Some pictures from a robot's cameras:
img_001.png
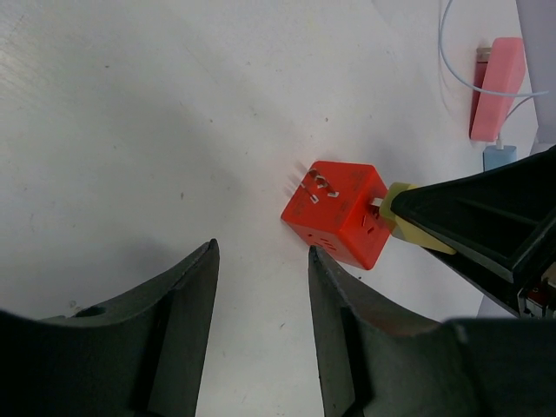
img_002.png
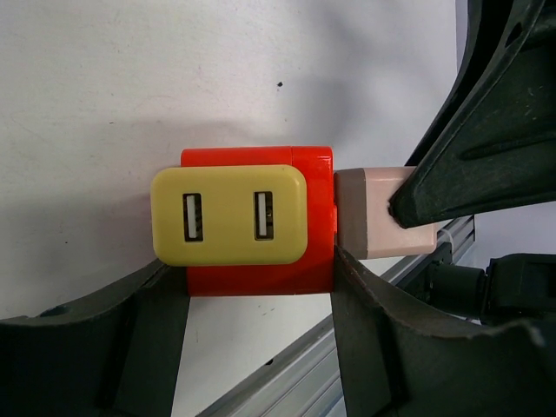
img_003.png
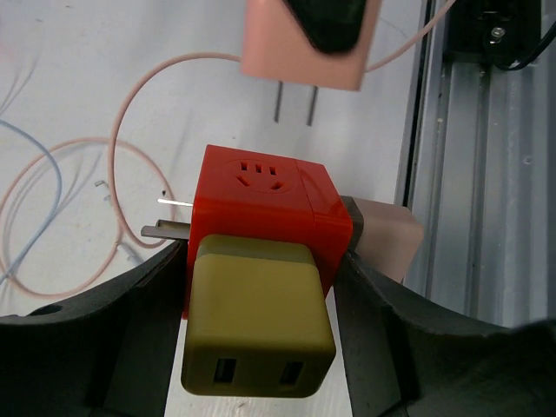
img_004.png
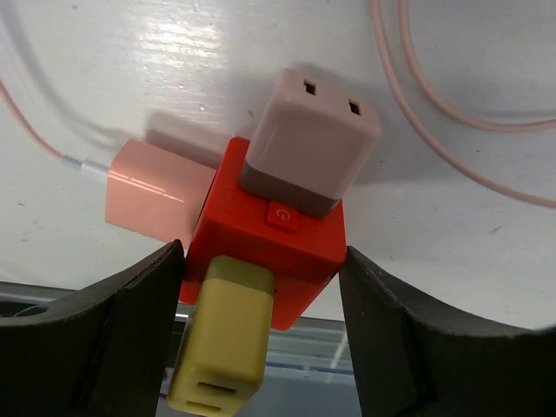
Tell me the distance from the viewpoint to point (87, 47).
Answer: 14.2 cm.
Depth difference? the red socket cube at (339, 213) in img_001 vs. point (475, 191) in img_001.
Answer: 5.6 cm.
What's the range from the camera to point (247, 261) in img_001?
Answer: 25.4 cm.
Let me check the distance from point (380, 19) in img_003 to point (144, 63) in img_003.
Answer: 22.9 cm.
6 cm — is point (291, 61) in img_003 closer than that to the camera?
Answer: No.
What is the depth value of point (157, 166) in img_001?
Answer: 19.8 cm.
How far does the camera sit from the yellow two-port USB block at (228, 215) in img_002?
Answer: 8.4 cm.
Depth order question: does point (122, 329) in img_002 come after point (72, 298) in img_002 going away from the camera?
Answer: No.
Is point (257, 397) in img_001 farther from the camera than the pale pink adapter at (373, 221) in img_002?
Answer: Yes.
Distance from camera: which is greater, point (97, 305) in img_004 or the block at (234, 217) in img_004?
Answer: The block at (234, 217) in img_004.
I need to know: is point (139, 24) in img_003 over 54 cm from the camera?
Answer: No.
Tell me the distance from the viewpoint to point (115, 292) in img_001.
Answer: 19.3 cm.
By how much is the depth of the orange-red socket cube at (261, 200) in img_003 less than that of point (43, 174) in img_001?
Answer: 3.6 cm.
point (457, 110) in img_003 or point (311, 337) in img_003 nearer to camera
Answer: Point (311, 337) in img_003.
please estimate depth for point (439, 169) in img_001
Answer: 44.6 cm.
